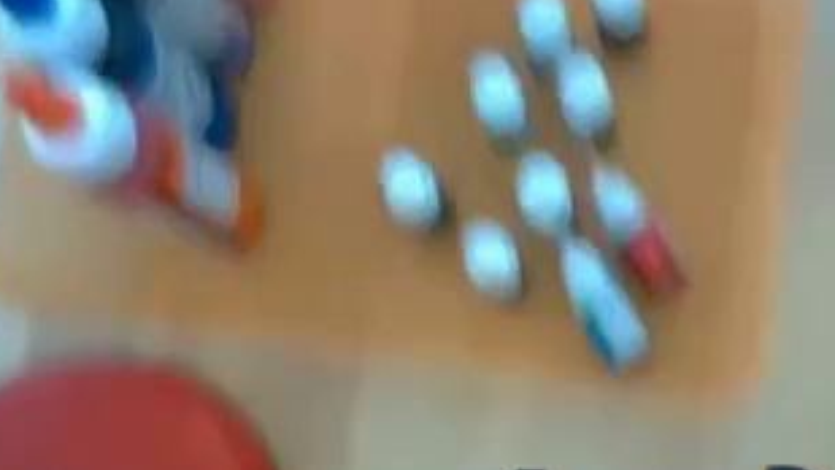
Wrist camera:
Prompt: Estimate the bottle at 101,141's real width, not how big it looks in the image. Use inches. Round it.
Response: 1 inch

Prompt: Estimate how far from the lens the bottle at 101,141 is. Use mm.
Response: I'd estimate 249 millimetres.

